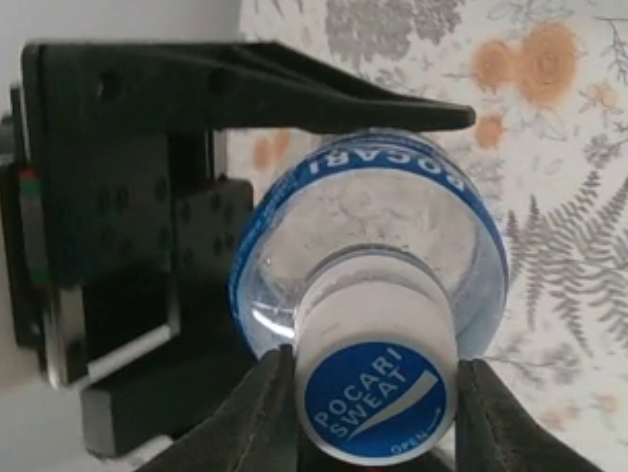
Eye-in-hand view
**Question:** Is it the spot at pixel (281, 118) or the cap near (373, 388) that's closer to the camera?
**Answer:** cap near (373, 388)

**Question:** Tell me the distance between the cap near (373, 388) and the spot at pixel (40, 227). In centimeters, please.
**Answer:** 11.2

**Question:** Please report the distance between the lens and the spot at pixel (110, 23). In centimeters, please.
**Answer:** 74.5

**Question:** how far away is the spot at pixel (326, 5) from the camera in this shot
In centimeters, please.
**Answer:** 62.3

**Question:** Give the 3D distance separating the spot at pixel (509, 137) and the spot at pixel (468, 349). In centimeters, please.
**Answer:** 31.0

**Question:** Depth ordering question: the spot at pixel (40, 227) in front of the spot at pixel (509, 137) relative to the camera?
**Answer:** Yes.

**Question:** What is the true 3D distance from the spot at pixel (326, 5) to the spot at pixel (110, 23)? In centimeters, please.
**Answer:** 22.6

